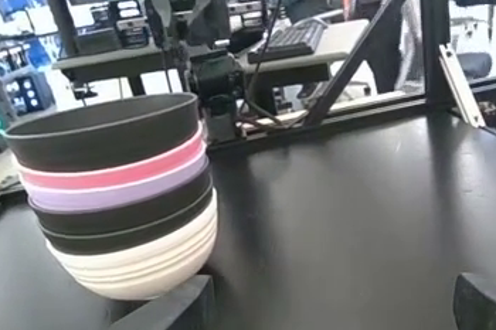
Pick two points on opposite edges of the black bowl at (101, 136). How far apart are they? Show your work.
Actual span ≈ 13.1 cm
Edge pixels: (15, 153), (197, 117)
Span in pixels = √((197 - 15)² + (153 - 117)²) = 186 px
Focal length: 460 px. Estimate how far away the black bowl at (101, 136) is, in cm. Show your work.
Distance from the camera = focal length × actual span / span in pixels = 460 × 13.1 / 186 = 32.4 cm
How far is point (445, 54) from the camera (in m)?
0.72
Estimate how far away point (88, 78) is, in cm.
120.4
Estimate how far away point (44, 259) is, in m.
0.52
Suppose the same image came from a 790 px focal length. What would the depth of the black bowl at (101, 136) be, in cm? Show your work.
Distance from the camera = focal length × actual span / span in pixels = 790 × 13.1 / 186 = 55.6 cm
